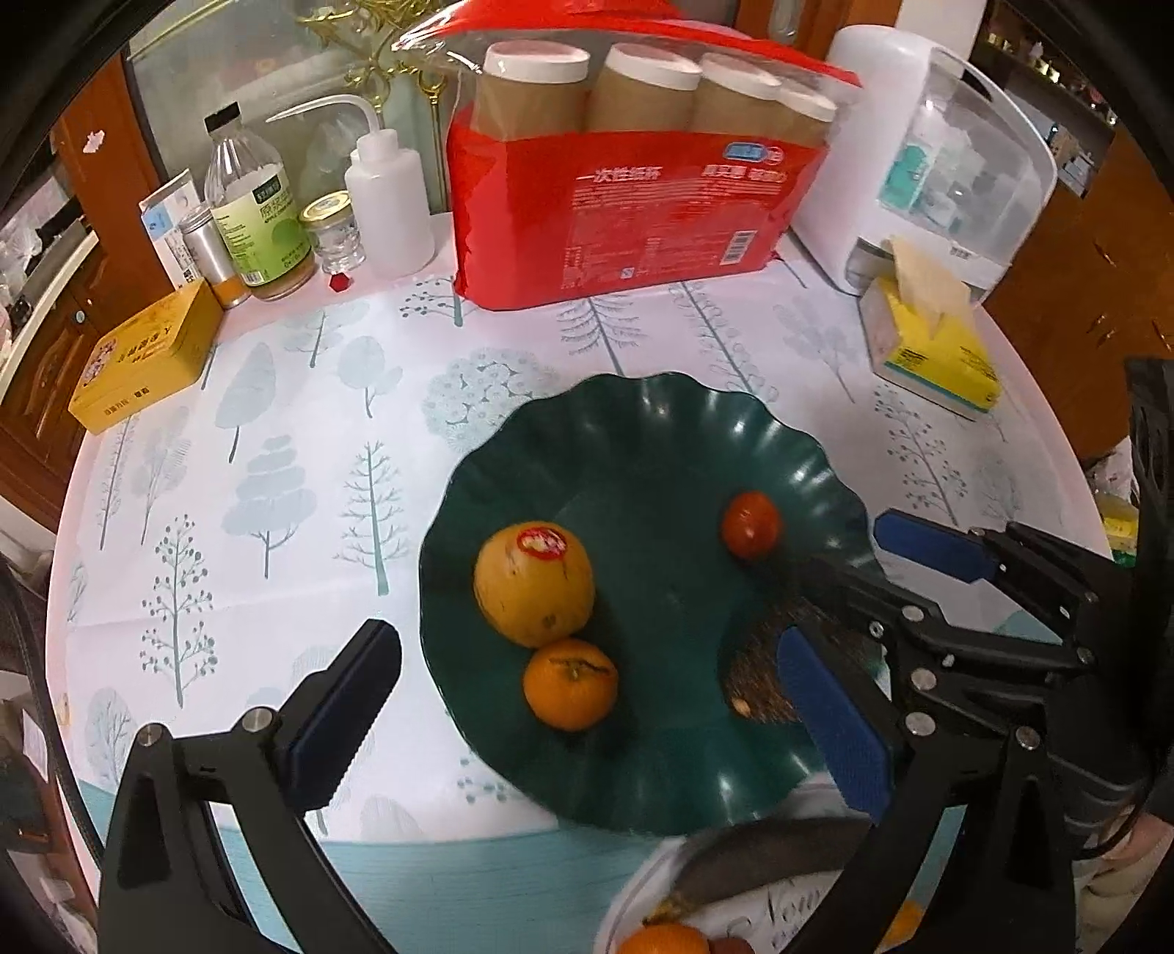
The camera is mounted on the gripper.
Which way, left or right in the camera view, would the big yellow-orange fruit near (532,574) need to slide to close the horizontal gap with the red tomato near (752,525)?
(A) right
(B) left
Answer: A
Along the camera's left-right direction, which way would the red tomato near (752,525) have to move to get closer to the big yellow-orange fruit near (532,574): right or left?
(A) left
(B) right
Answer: A
